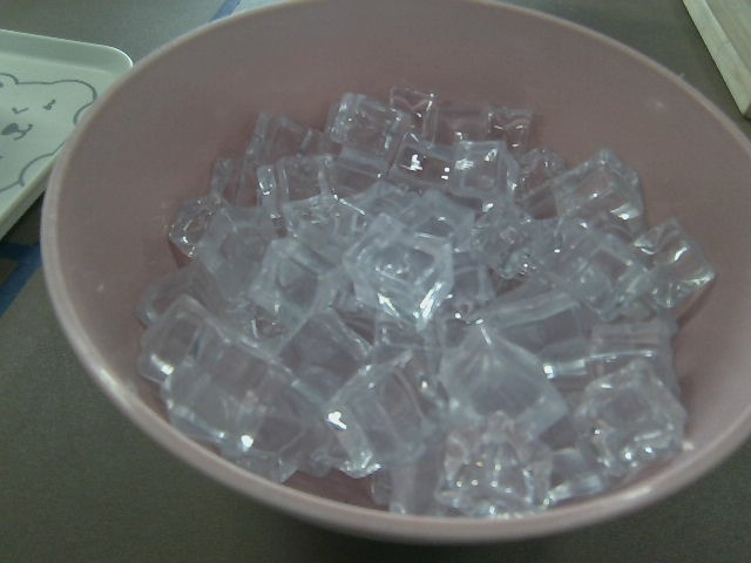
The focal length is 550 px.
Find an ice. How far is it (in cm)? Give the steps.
Pixel: (642, 407)
Edge pixels: (603, 376), (658, 460)
Apparent size = √((658 - 603)² + (460 - 376)²) = 100 px
Physical size ≈ 2.6 cm
Depth = focal length · physical size / apparent size = 550 · 2.6 / 100 = 14.3 cm
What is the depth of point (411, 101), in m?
0.23
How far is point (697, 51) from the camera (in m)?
0.39
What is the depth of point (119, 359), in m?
0.13
